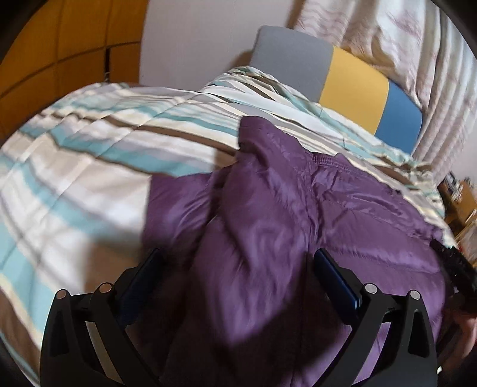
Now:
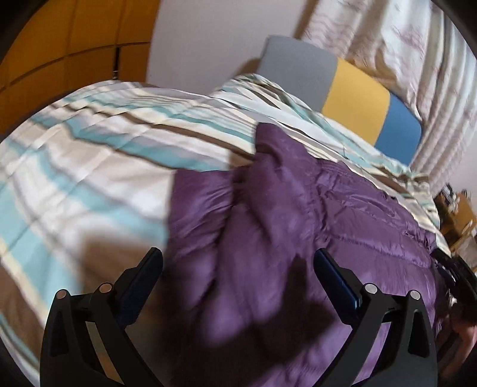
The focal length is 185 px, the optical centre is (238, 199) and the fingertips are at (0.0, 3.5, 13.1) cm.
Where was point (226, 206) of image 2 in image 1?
[203, 220]
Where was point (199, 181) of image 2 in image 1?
[176, 189]
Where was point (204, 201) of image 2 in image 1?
[180, 215]
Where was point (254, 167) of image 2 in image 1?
[235, 171]
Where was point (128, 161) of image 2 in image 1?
[107, 169]
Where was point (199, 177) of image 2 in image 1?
[176, 184]
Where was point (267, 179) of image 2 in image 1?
[248, 187]
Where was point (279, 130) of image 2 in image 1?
[268, 124]
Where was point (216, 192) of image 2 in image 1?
[195, 202]
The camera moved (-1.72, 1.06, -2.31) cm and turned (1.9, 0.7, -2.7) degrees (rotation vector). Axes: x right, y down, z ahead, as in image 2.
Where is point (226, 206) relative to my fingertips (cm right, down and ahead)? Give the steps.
Same point in image 1: (203, 220)
Lens distortion: small
With the camera's turn undone = (203, 220) rotated by (-1.9, -0.7, 2.7) degrees = (199, 225)
Shift in x = 199 - 226 = -27 px
Pixels from centre = 199 - 238 = -39 px
Depth = (focal length × move right - pixels from centre × move ahead) / shift = (185 × (-1.72) - (-39) × (-2.31)) / (-27) = (-318.2 - 90.09) / (-27) = -408.29 / (-27) = 15.1 cm
Right of the camera = (x - centre x) × depth / focal length = (226 - 238) × 15.1 / 185 = -1.0 cm
Down from the camera = (y - centre y) × depth / focal length = (206 - 199) × 15.1 / 185 = 0.6 cm
Offset = (right, down, depth) - fingertips = (-1.0, 0.6, 15.1) - (0.0, 3.5, 13.1) = (-1.0, -2.9, 2.0) cm
Between the fingers? no
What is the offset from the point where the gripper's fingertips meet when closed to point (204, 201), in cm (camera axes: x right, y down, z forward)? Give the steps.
Same point in image 1: (180, 215)
Lens distortion: small
With the camera's turn undone = (180, 215) rotated by (-1.9, -0.7, 2.7) degrees = (176, 218)
Shift in x = 176 - 204 = -28 px
Pixels from centre = 176 - 238 = -62 px
Depth = (focal length × move right - pixels from centre × move ahead) / shift = (185 × (-1.72) - (-62) × (-2.31)) / (-28) = (-318.2 - 143.22) / (-28) = -461.42 / (-28) = 16.5 cm
Right of the camera = (x - centre x) × depth / focal length = (204 - 238) × 16.5 / 185 = -3.0 cm
Down from the camera = (y - centre y) × depth / focal length = (201 - 199) × 16.5 / 185 = 0.2 cm
Offset = (right, down, depth) - fingertips = (-3.0, 0.2, 16.5) - (0.0, 3.5, 13.1) = (-3.0, -3.3, 3.4) cm
Between the fingers? no
